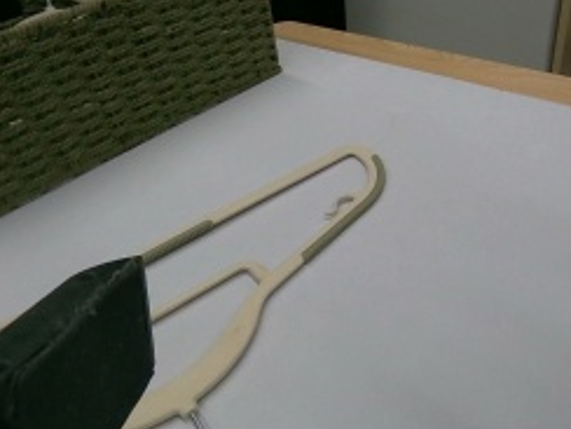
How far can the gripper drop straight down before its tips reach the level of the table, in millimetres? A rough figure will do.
132 millimetres
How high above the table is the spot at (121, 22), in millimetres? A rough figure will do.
99 millimetres
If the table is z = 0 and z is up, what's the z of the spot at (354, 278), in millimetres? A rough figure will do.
0 millimetres
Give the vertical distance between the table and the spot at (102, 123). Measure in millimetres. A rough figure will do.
32 millimetres
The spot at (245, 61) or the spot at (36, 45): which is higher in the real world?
the spot at (36, 45)
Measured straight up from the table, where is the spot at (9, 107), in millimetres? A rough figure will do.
71 millimetres
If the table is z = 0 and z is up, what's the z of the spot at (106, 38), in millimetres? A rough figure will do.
92 millimetres
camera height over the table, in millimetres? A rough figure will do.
211 millimetres
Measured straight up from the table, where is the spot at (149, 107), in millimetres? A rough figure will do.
27 millimetres
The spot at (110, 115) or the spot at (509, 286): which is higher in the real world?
the spot at (110, 115)
